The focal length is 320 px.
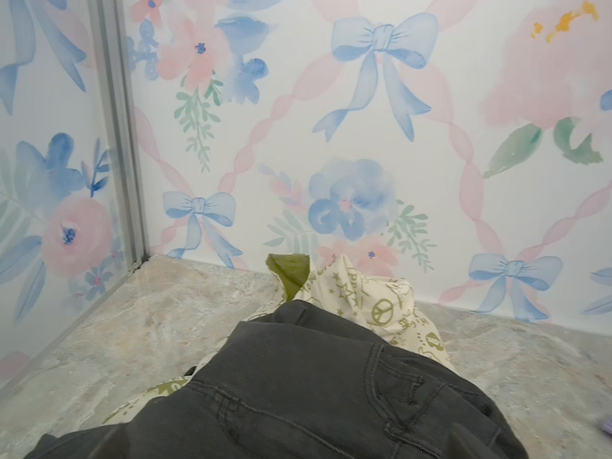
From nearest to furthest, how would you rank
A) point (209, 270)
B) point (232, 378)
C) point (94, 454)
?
point (94, 454), point (232, 378), point (209, 270)

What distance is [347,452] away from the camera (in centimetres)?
23.2

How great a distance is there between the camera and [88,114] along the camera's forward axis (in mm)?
487

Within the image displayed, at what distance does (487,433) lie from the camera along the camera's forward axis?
27.2 cm

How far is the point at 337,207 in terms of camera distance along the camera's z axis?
1.884ft

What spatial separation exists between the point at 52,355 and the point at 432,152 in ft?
1.943

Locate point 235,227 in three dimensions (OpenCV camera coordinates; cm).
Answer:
(-13.5, -0.2, 60.6)

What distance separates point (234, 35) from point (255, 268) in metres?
0.369

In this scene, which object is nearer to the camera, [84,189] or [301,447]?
[301,447]

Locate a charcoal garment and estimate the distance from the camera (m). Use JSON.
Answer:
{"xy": [304, 436], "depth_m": 0.230}

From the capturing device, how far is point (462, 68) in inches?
19.34

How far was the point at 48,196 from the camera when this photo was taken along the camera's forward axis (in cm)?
42.5

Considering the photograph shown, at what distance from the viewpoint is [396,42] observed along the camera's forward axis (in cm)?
48.7

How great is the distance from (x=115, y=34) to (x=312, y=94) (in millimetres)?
307

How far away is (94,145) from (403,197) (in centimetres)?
50.6

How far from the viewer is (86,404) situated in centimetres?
32.2

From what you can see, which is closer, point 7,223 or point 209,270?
point 7,223

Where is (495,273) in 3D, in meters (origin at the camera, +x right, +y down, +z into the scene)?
(0.329, 0.075, 0.588)
